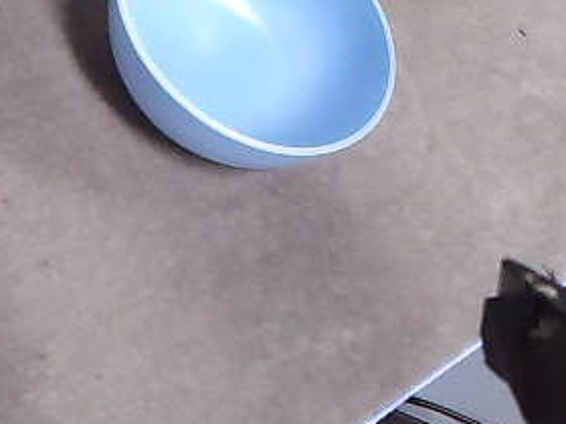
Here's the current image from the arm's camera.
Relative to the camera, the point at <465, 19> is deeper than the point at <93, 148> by 16.8 cm.
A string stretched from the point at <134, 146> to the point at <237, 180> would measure 5.1 cm.
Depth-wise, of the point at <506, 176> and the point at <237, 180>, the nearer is the point at <237, 180>.
